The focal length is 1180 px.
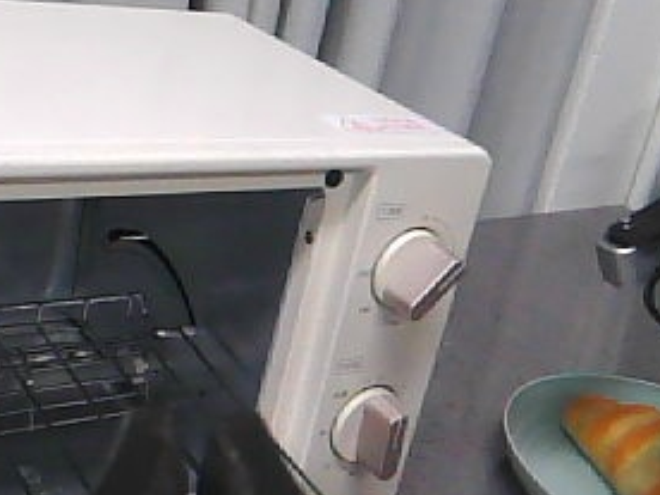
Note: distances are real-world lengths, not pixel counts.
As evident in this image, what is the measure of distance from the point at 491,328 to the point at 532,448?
0.18 meters

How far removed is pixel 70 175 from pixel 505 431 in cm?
35.4

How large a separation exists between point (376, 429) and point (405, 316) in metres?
0.06

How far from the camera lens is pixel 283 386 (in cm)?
49.5

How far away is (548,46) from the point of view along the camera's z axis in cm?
101.2

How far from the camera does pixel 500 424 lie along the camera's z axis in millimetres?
719

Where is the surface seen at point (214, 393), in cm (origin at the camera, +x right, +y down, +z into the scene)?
(-5.8, 7.2, 59.0)

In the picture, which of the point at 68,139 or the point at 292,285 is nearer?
the point at 68,139

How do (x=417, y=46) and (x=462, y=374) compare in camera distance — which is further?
(x=417, y=46)

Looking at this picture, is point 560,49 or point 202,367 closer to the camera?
point 202,367

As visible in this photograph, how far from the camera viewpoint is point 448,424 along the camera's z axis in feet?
2.32

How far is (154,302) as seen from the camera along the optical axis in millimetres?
639

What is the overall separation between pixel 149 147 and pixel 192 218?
165 mm

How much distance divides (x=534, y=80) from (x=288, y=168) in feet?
2.08

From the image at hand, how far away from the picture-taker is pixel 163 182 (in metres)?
0.40

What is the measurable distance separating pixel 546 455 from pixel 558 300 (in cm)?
26.0

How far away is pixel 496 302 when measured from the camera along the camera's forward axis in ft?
2.92

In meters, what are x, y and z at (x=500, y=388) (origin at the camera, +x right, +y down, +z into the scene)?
(0.105, 0.087, 0.762)

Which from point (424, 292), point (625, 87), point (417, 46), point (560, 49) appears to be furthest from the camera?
point (625, 87)

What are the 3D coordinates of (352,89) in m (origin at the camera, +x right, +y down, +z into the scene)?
(0.010, -0.071, 0.534)

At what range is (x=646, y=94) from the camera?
1.13 metres

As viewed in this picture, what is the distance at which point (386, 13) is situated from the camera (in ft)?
2.82

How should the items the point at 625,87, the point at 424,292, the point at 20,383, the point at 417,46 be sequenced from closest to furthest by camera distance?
the point at 424,292 < the point at 20,383 < the point at 417,46 < the point at 625,87
